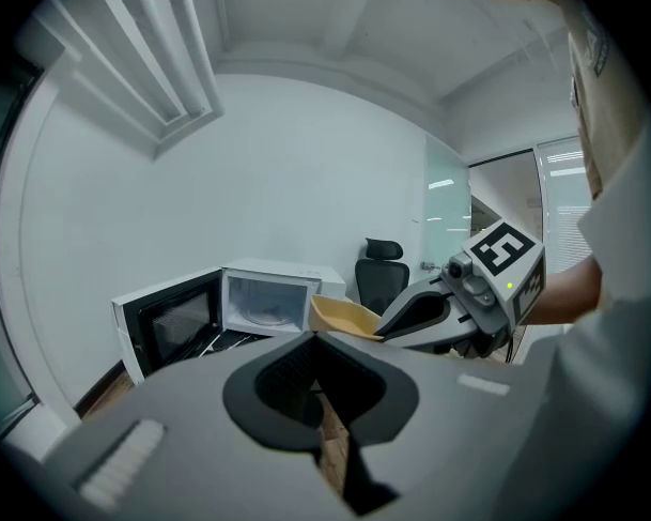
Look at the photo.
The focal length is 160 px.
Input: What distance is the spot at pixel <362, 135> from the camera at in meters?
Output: Approximately 1.17 m
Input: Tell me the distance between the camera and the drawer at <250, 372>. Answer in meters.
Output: I don't see the drawer anywhere in the frame.
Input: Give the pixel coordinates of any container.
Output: <339, 315>
